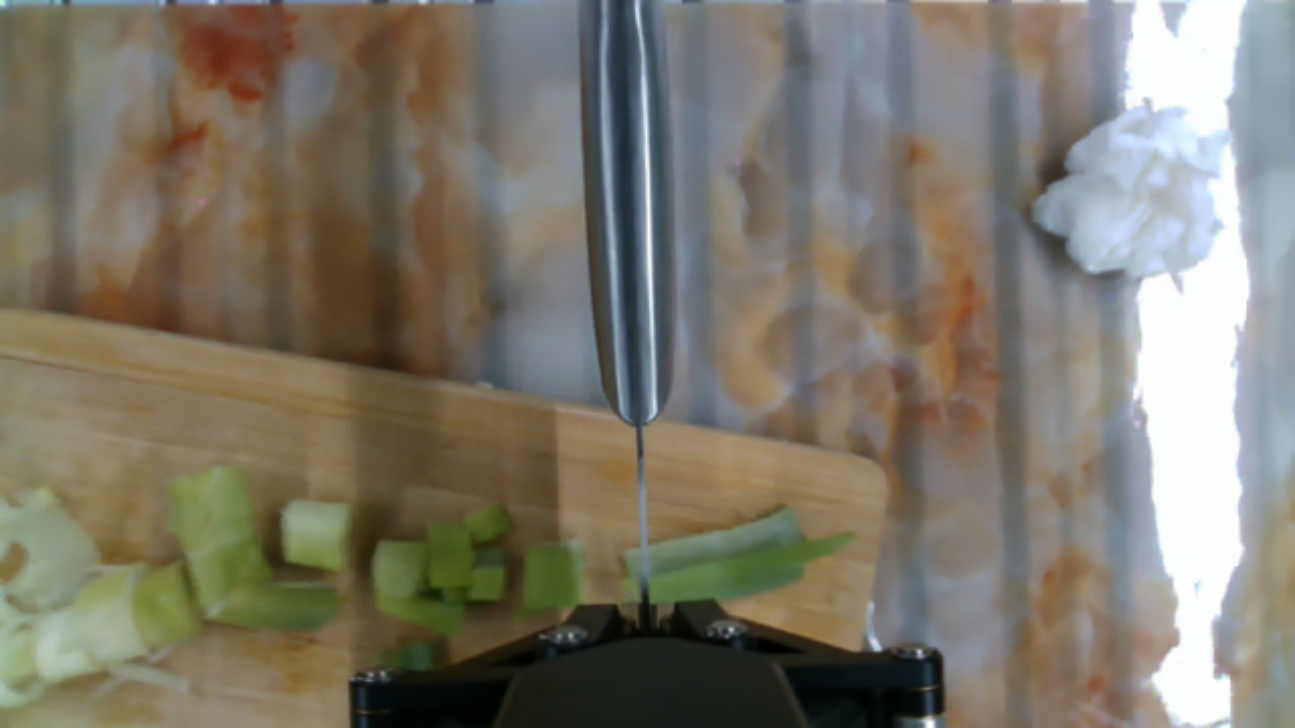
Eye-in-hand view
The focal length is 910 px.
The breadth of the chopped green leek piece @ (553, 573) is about 2 cm.
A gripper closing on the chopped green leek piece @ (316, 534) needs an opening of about 2 cm.
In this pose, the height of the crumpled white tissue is 3 cm.
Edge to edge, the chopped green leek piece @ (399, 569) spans 2 cm.
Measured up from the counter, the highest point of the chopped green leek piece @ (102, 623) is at 4 cm.
